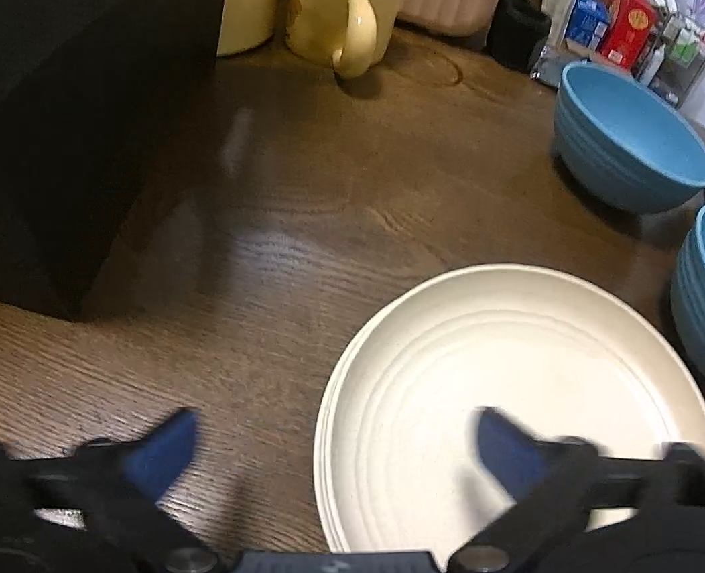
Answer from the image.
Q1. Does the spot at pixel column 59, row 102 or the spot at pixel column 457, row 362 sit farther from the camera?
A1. spot at pixel column 457, row 362

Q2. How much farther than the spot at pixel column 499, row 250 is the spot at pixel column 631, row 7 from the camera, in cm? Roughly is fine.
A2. 114

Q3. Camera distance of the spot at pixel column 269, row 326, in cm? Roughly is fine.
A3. 25

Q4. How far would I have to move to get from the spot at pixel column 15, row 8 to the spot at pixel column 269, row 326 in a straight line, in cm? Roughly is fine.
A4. 19

